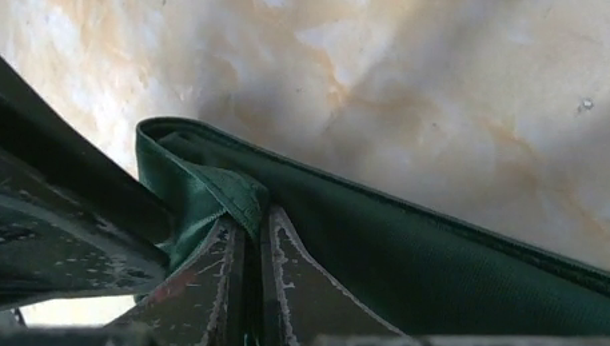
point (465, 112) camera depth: 4.5 inches.
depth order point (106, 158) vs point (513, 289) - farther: Point (106, 158).
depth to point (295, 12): 5.6 inches.
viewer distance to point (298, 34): 5.6 inches.
